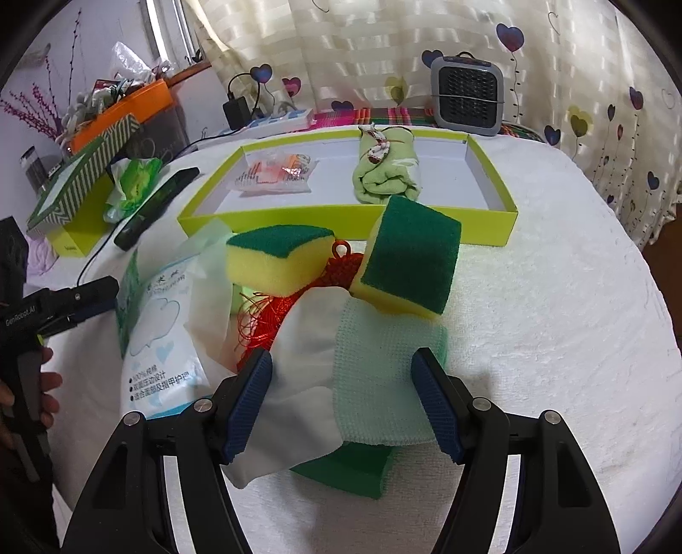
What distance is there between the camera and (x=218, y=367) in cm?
11.2

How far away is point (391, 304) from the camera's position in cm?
12.4

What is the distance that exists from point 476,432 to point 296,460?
7.0 centimetres

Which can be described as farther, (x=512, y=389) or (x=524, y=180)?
(x=524, y=180)

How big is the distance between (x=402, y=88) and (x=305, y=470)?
1.959ft

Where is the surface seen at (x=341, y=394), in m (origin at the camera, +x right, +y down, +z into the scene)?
(0.001, 0.042, 0.094)

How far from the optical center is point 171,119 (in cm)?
46.5

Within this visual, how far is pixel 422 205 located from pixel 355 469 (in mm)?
138

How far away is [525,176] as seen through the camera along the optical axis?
232mm

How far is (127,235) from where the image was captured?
0.267 meters

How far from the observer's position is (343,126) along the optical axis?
1.249 feet

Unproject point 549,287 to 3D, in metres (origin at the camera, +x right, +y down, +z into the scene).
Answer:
(0.152, 0.001, 0.144)

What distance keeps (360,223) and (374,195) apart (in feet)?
0.127

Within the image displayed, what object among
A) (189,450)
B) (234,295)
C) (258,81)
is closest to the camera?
(189,450)

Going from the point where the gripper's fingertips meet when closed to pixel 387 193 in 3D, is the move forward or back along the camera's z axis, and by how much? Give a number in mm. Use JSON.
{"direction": "forward", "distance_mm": 61}

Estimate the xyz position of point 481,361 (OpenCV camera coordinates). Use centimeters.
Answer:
(7.9, 4.2, 12.6)

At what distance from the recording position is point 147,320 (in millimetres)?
124

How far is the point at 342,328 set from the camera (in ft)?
0.357

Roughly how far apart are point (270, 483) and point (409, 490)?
69 mm

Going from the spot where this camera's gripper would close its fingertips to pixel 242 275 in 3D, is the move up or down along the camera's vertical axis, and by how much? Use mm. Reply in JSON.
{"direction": "up", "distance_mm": 42}

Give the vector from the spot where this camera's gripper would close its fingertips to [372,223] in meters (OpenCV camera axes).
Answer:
(0.022, -0.079, 0.046)

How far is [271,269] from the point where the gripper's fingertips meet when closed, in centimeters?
5.8

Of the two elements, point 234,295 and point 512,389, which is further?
point 234,295

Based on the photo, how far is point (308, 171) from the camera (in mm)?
258

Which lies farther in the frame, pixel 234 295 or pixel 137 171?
pixel 137 171

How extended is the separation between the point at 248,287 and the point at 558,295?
8.26 inches

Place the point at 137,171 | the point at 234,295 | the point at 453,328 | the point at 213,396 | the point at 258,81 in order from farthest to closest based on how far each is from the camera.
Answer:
the point at 258,81
the point at 137,171
the point at 234,295
the point at 453,328
the point at 213,396
